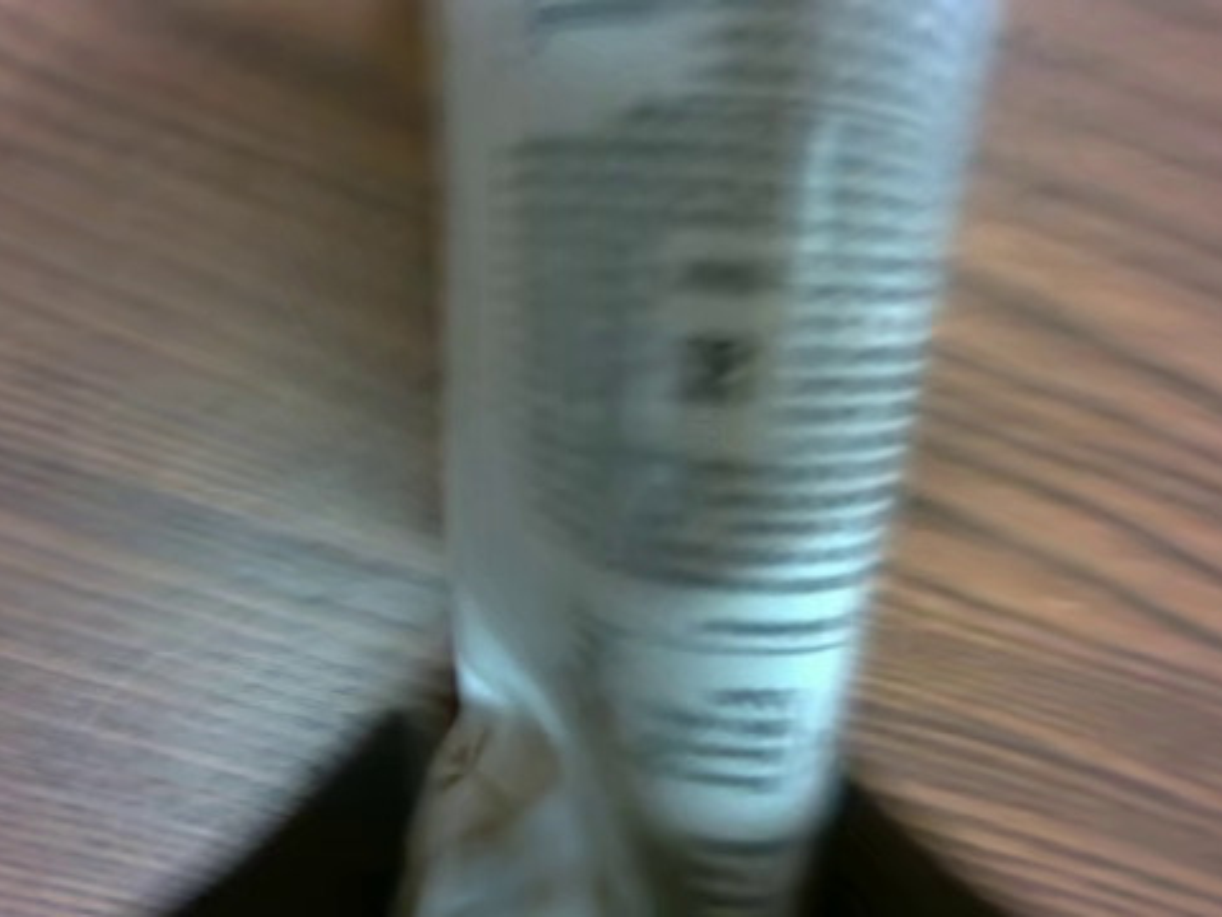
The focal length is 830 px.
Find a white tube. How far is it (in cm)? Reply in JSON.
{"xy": [711, 143], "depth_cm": 9.1}
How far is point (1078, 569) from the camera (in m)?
0.125
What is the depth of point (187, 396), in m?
0.106
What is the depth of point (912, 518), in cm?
12.0
